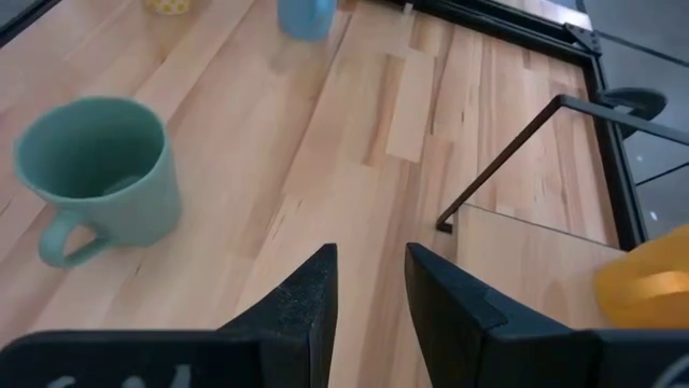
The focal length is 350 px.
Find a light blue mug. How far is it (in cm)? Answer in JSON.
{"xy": [305, 15], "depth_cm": 43.5}
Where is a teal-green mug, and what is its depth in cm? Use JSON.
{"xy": [94, 163], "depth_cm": 28.0}
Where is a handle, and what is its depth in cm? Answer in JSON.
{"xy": [66, 221], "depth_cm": 21.4}
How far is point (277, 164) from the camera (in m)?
0.36
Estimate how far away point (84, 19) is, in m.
0.41
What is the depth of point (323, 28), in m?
0.46
